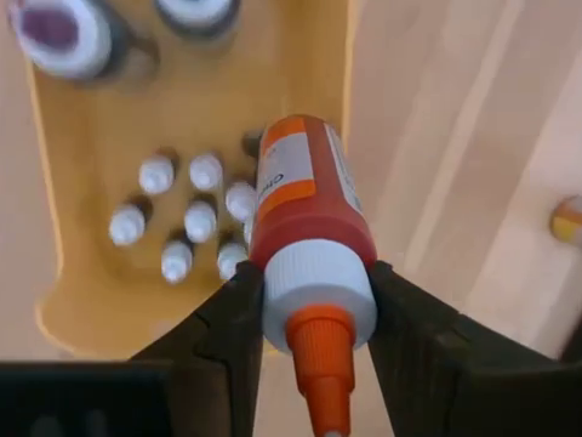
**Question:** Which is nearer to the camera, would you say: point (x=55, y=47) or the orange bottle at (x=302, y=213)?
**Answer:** The orange bottle at (x=302, y=213), by the look of it.

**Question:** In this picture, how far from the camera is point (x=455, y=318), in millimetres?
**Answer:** The depth is 73 mm.

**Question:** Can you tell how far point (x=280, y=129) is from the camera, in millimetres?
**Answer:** Estimated at 152 mm.

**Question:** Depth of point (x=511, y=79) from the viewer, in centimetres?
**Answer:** Roughly 25.6 cm from the viewpoint.

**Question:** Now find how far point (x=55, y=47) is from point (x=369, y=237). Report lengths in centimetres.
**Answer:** Around 12.3 cm, point to point.

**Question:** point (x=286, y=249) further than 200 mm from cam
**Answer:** No.

